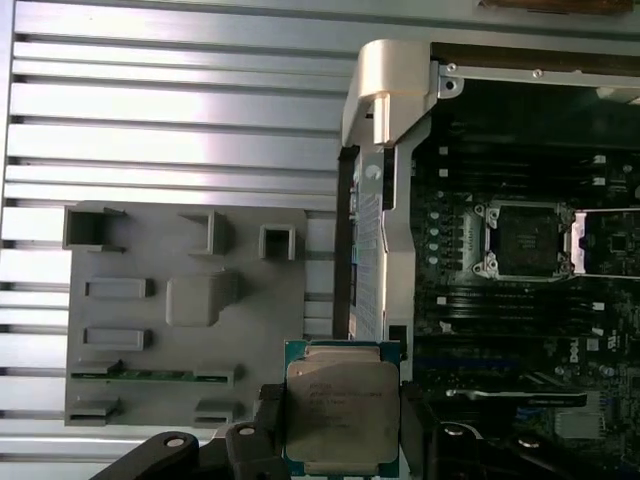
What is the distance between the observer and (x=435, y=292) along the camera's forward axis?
0.367m

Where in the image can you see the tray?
[189,331]

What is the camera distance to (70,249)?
33.2cm

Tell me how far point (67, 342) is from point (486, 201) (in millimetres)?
413

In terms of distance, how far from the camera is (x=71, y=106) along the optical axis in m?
0.380

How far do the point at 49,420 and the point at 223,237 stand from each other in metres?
0.240

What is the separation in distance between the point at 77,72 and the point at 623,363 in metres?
0.596

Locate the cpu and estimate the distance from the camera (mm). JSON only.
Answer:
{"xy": [343, 410], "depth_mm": 149}

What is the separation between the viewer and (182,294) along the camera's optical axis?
235 millimetres

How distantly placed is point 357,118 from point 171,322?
175 millimetres

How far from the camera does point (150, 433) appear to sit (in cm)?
37.2

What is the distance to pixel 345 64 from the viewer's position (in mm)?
392

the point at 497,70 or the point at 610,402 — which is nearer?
the point at 497,70

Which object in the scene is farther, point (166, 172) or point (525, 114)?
point (166, 172)

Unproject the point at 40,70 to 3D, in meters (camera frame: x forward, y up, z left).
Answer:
(0.380, 0.168, 0.269)

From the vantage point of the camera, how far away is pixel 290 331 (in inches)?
14.86

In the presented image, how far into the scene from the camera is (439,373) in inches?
13.34

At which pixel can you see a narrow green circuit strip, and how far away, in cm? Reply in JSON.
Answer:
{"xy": [140, 376], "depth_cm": 35.6}

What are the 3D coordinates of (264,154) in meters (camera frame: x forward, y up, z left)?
(0.387, 0.087, 0.052)
